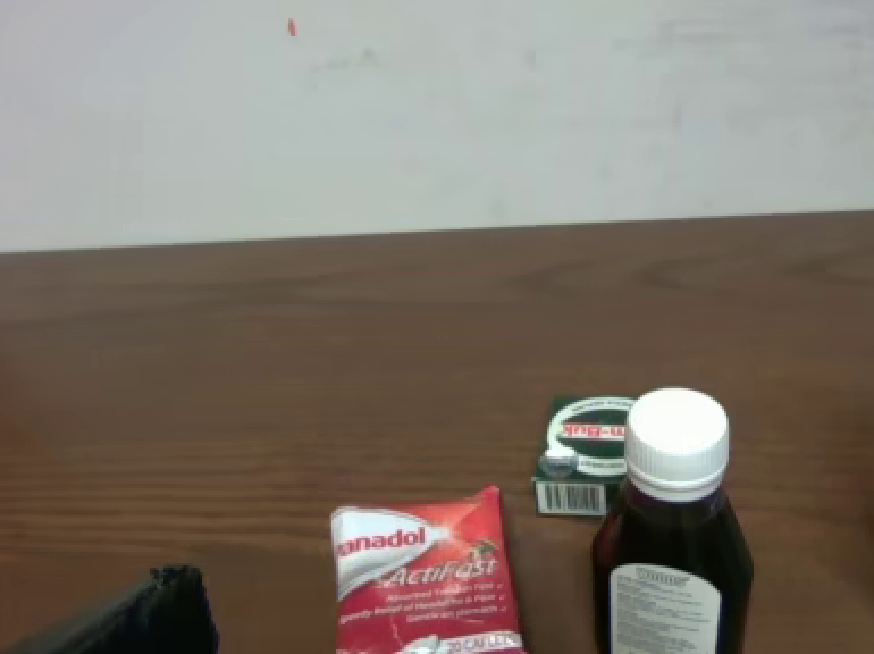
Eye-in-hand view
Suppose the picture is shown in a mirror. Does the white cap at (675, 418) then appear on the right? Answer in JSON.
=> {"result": "no"}
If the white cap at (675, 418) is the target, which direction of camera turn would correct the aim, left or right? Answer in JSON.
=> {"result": "right"}
